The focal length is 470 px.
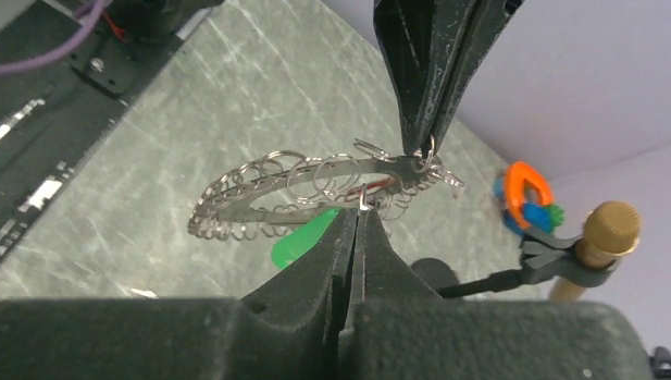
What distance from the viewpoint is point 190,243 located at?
1.644ft

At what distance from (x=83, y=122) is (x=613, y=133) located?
32.45 inches

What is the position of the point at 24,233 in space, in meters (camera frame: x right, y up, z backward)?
(-0.263, -0.036, -0.424)

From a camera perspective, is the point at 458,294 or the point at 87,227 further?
the point at 458,294

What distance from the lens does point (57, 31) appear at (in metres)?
0.49

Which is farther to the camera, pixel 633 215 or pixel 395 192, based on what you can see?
pixel 633 215

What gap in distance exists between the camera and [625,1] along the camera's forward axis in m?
0.62

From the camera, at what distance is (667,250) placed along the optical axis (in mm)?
688

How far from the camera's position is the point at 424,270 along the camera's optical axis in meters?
0.66

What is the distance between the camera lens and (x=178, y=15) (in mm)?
512

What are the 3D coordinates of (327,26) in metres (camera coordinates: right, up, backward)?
(-0.011, 0.255, -0.728)

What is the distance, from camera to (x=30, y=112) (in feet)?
1.48

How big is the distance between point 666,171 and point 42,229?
0.89 m

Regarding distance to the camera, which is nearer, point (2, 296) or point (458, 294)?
point (2, 296)

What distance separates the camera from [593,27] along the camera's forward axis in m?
0.67

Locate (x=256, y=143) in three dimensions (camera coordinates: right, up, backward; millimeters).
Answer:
(-96, 58, -585)

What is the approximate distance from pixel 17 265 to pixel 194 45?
0.30 metres

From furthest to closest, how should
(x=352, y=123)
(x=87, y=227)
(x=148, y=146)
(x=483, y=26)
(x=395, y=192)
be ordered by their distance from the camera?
(x=352, y=123), (x=148, y=146), (x=87, y=227), (x=395, y=192), (x=483, y=26)

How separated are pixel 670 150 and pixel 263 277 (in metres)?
0.73

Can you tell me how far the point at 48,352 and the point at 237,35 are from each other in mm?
636

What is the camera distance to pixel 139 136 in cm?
50.6

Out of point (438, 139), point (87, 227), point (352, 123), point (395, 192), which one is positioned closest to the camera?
point (438, 139)

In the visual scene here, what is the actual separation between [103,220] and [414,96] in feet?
1.17
